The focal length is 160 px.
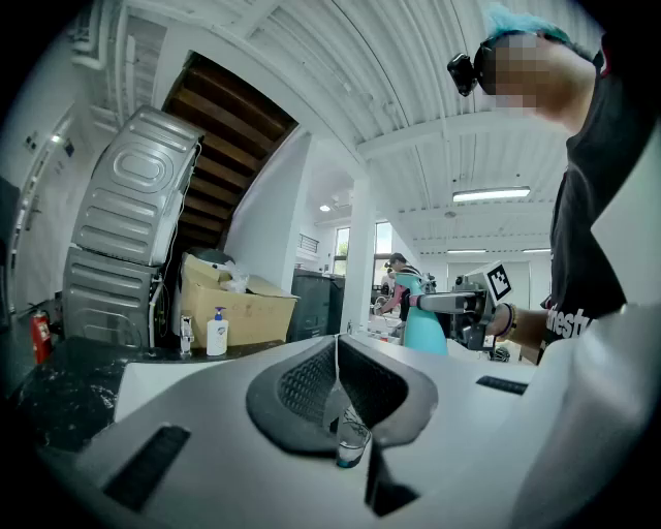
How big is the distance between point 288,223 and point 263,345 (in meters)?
0.896

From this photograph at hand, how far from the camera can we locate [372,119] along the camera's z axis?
1349 mm

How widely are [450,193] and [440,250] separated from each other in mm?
2653

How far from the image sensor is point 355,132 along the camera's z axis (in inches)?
61.38

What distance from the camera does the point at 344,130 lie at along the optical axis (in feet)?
4.703

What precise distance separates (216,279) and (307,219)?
131.01 inches

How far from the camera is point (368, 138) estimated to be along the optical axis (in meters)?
1.632

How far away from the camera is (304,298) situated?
1422mm

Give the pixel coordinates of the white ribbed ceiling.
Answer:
(413, 73)

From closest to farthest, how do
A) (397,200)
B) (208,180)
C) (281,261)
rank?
(281,261) < (208,180) < (397,200)

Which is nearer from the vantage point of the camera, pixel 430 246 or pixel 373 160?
pixel 373 160

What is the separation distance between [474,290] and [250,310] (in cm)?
82.5

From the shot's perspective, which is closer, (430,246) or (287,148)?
(287,148)

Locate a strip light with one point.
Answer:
(490,192)

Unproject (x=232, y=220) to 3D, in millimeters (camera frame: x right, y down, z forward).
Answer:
(-1677, -709, 2338)

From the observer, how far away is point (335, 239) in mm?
4145

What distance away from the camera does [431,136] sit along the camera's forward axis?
1.177 meters

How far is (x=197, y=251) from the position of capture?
47.23 inches

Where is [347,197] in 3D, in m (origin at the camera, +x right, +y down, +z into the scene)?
(0.307, -1.272, 2.929)
